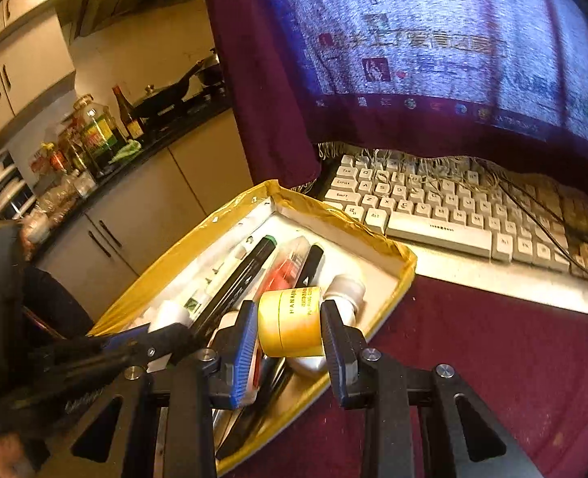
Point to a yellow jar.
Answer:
(288, 321)

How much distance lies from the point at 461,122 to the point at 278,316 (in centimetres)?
25.4

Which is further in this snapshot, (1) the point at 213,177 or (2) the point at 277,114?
(1) the point at 213,177

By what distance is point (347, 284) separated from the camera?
0.178m

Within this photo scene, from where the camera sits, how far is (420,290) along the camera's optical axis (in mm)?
192

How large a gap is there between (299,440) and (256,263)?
0.150 meters

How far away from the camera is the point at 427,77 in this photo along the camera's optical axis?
0.197 meters

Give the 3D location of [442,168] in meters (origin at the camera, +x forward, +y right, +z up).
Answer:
(0.230, 0.161, 0.077)

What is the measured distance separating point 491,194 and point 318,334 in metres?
0.231

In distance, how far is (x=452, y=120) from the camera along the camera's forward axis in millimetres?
198

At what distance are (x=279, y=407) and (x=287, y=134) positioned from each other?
255mm

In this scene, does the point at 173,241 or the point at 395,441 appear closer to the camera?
the point at 395,441

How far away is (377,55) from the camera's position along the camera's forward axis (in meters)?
0.210

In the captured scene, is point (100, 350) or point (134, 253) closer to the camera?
point (100, 350)

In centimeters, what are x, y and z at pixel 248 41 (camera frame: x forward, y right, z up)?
(19.5, -4.6, 20.3)

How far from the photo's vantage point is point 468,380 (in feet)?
0.413

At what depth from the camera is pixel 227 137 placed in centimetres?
97.5

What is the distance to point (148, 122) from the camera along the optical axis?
2.947 ft
